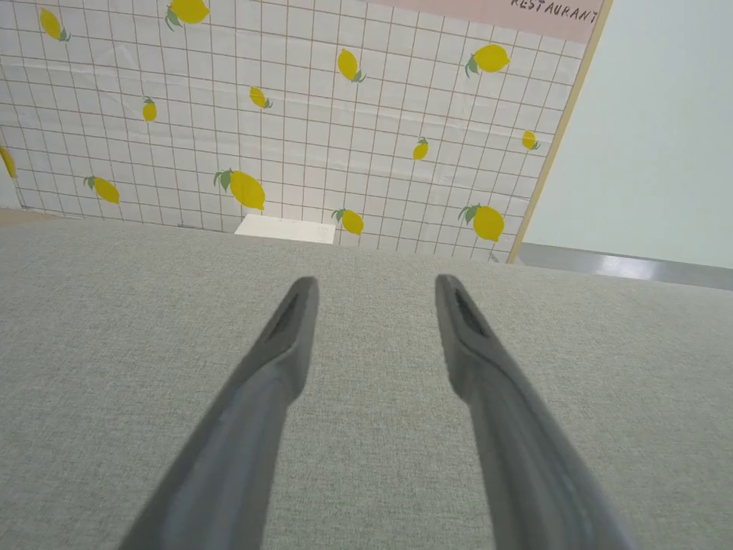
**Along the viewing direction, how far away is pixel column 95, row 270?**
31.2 centimeters.

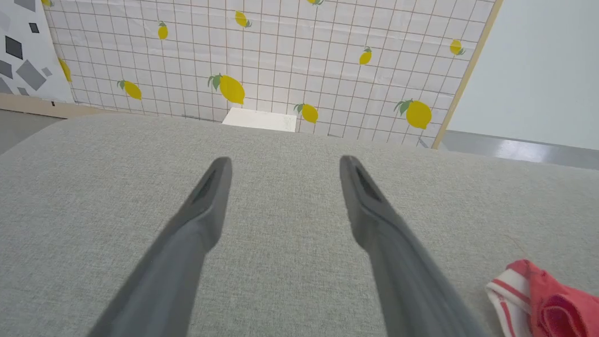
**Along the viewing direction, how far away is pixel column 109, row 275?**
18.4 centimeters.

